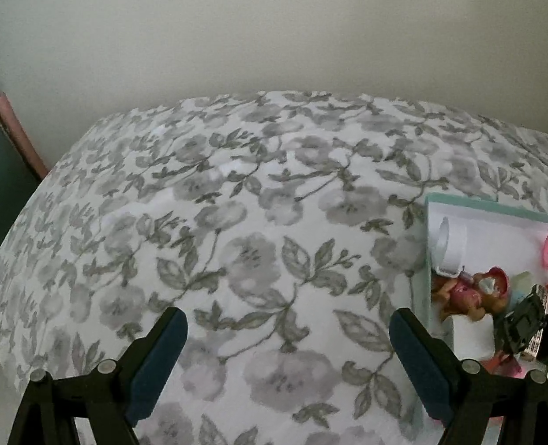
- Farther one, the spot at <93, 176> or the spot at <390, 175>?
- Looks like the spot at <93, 176>.
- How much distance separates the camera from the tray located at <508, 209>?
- Close to 226 millimeters.
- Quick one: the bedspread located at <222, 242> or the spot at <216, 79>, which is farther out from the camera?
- Looks like the spot at <216, 79>.
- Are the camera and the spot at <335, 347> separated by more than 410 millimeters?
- No
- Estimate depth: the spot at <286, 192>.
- 329 millimeters from the camera.
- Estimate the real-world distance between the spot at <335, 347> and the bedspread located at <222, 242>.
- roughly 166 millimeters
